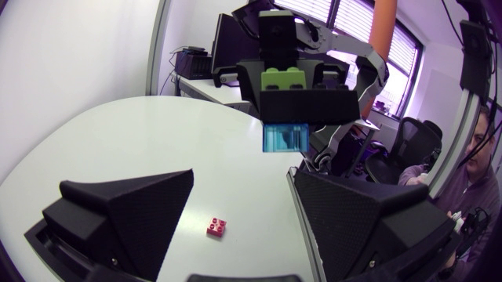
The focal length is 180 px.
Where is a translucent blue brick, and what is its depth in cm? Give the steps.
Position in the image: (285, 136)
Edges: (263, 137), (307, 137)
Span in the image = 307 - 263 = 44 px
True span: about 2.8 cm
Depth = focal length * true span / span in the image = 180 * 2.8 / 44 = 11.5 cm
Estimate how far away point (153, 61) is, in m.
0.81
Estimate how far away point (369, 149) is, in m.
2.01
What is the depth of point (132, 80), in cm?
98.0
